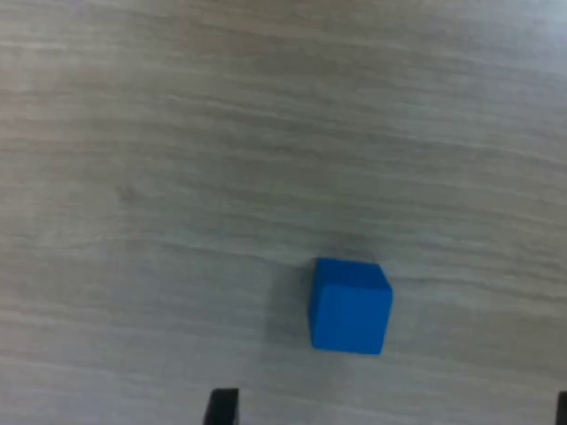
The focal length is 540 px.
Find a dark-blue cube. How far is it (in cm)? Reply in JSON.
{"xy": [351, 292], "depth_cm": 18.5}
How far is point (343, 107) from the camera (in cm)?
19.5
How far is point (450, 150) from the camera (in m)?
0.201
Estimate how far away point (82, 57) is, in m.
0.189
